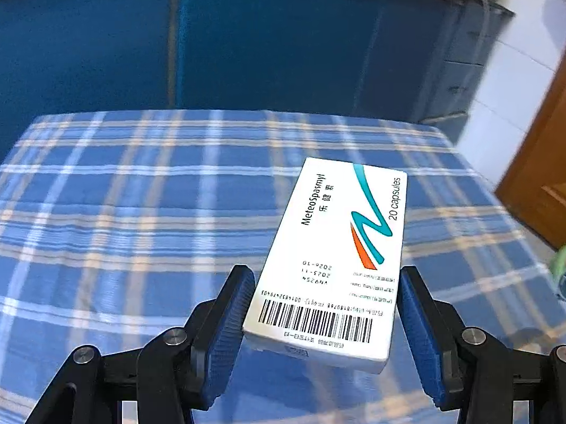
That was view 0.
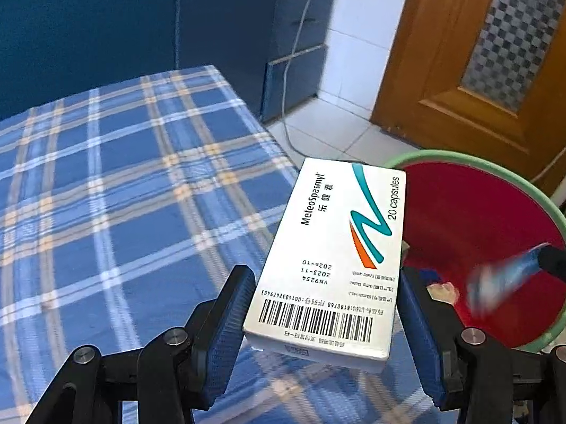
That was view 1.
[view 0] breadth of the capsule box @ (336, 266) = 4.8 cm
